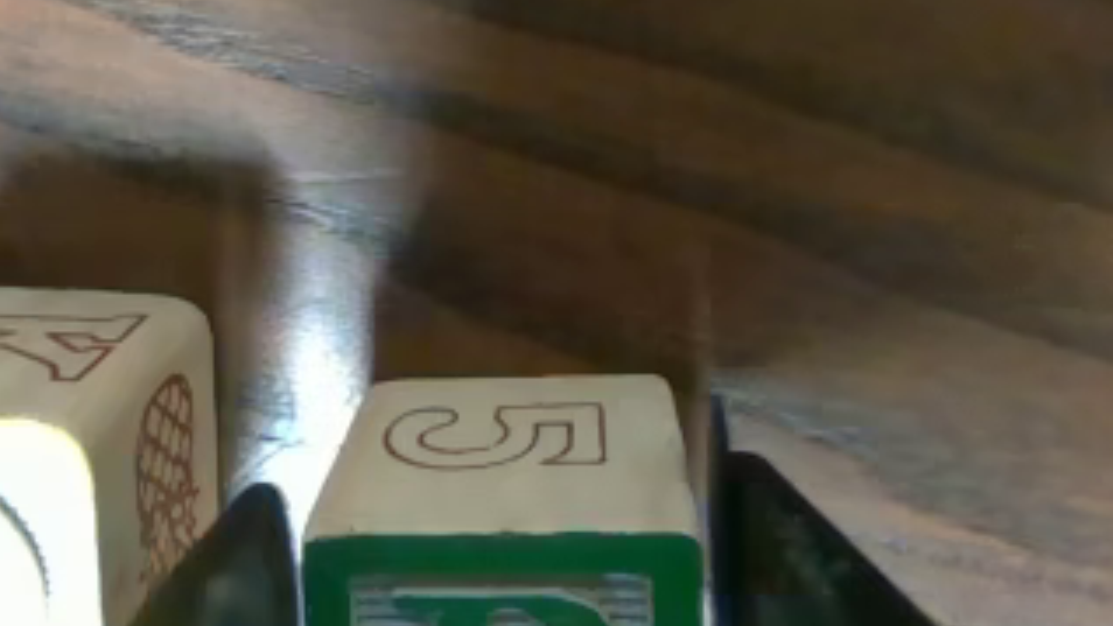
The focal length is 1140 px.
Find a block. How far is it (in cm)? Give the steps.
Position in the image: (505, 550)
Edges: (306, 582), (701, 582)
Span in the image = 701 - 306 = 395 px
Actual span ≈ 2.9 cm
Distance = focal length · actual span / span in the image = 1140 · 2.9 / 395 = 8.4 cm
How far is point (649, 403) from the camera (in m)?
0.105
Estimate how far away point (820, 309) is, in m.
0.109
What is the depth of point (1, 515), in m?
0.086
